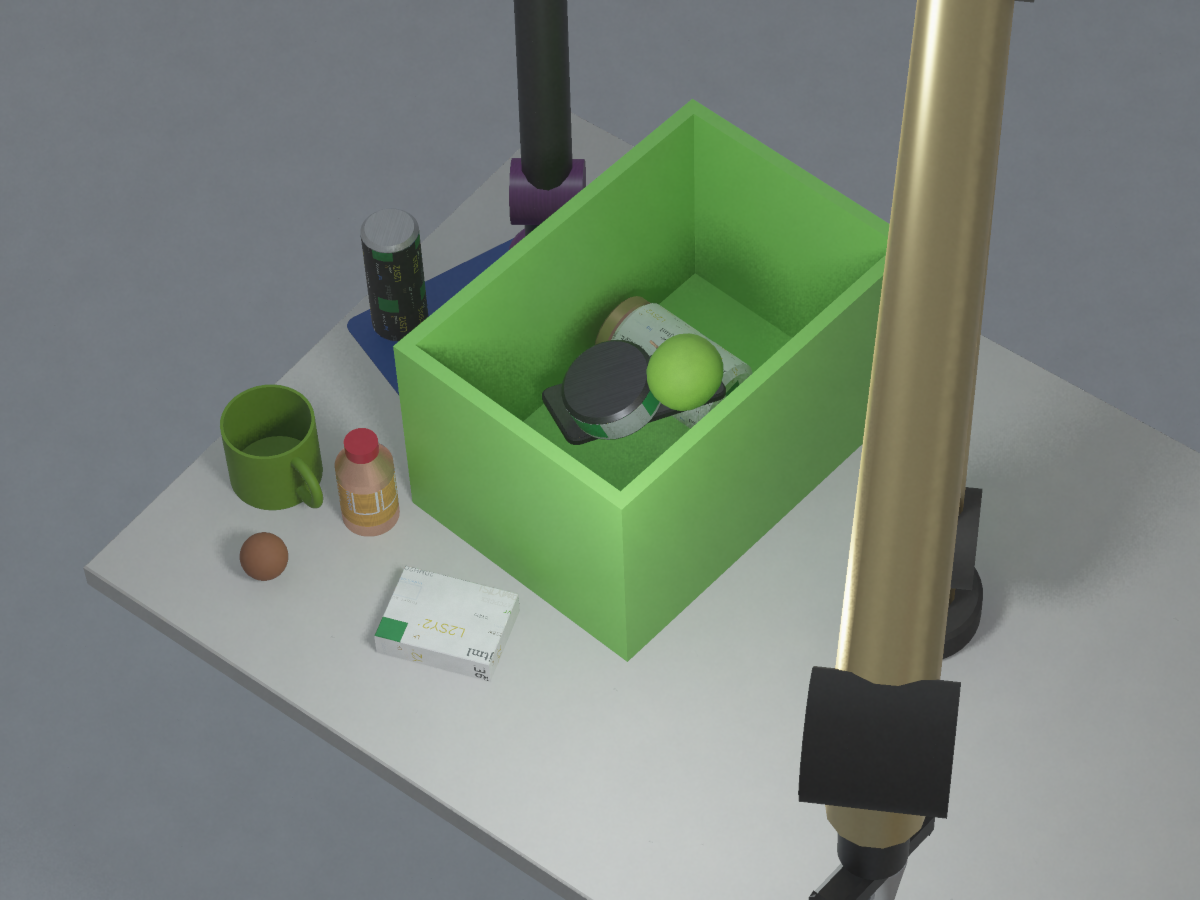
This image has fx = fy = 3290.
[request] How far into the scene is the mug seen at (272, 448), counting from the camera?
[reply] 2.98 metres.
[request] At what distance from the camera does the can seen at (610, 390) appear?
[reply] 2.83 metres.
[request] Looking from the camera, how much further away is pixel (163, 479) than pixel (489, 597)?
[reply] 0.97 metres.
